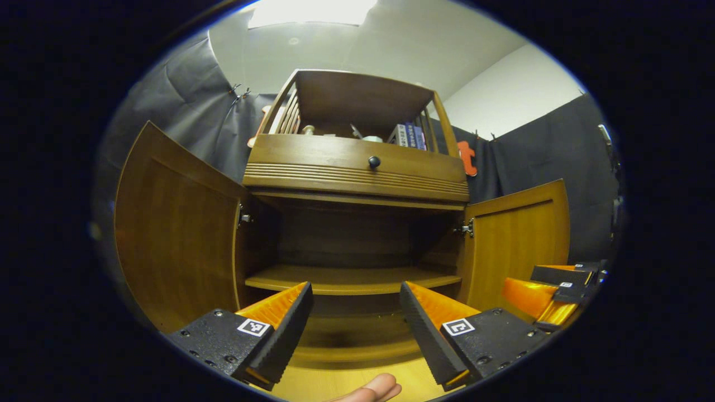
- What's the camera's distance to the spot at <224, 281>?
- The depth is 8.9 inches.
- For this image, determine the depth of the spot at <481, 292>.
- The spot at <481, 292> sits about 11.4 inches away.
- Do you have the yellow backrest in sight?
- no
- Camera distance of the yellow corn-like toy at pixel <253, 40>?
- I don't see any yellow corn-like toy in this image.
